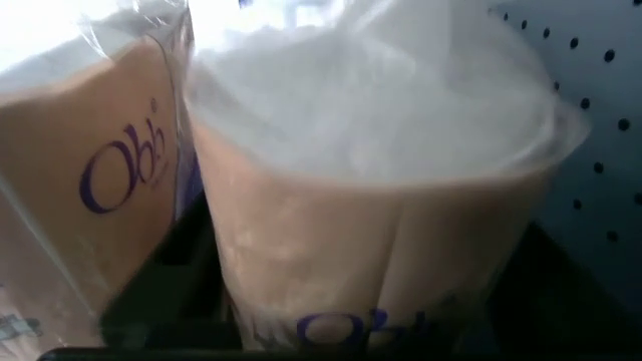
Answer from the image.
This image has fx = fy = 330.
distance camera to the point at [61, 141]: 8.4 centimeters
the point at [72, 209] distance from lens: 9.2 centimeters
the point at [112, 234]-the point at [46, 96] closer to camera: the point at [46, 96]
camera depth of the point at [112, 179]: 10.3 centimeters
